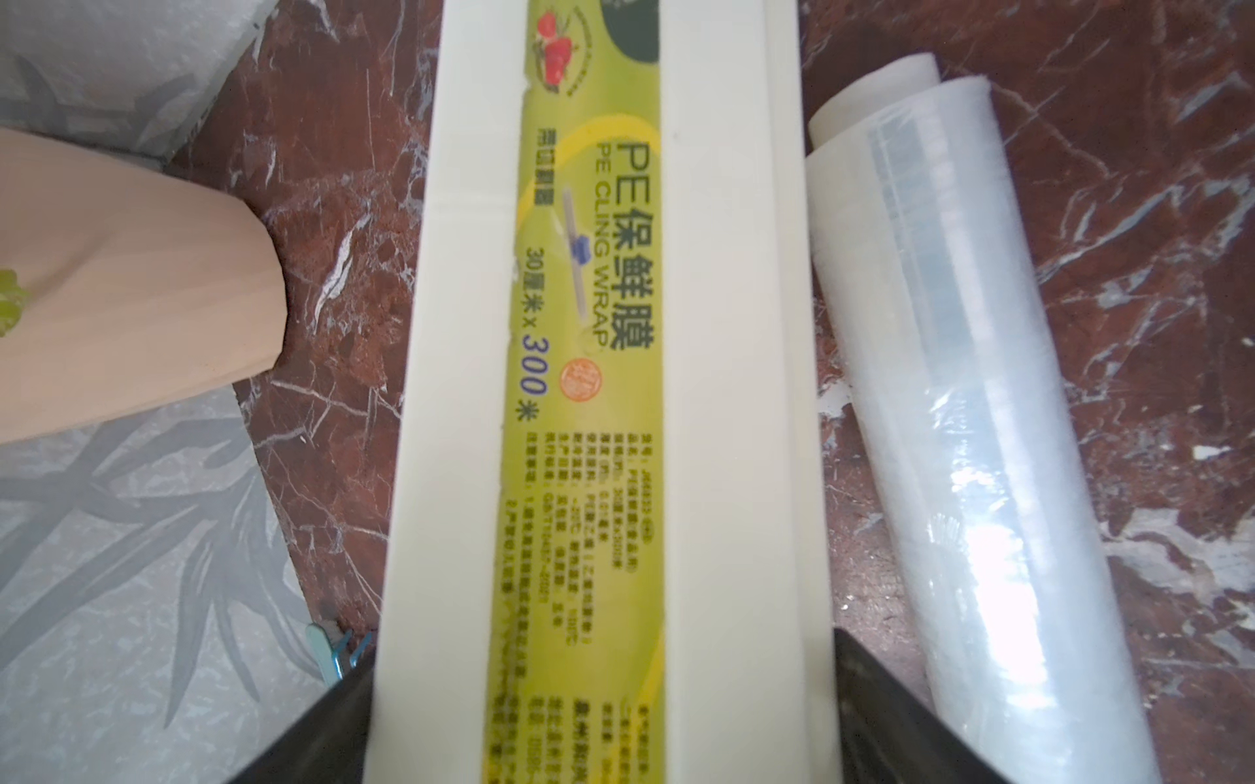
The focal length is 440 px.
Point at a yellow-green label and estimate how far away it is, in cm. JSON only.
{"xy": [572, 717], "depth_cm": 6.8}
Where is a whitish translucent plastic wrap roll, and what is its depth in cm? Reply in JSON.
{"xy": [917, 232], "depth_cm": 14.1}
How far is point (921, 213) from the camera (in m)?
0.139
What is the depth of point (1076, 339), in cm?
16.7
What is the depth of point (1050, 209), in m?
0.164
